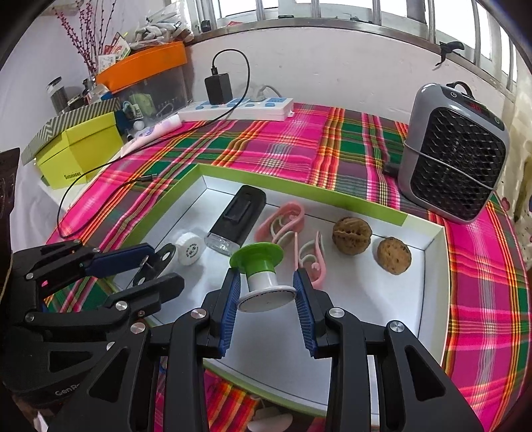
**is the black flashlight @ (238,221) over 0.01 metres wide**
yes

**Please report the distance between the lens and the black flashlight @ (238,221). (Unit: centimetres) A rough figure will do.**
16 centimetres

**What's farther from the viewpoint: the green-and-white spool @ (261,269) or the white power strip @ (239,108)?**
the white power strip

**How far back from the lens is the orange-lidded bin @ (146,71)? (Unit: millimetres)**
325 millimetres

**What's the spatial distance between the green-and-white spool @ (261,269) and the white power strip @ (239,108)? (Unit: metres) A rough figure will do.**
0.34 metres

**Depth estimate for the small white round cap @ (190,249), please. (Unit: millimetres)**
151 millimetres

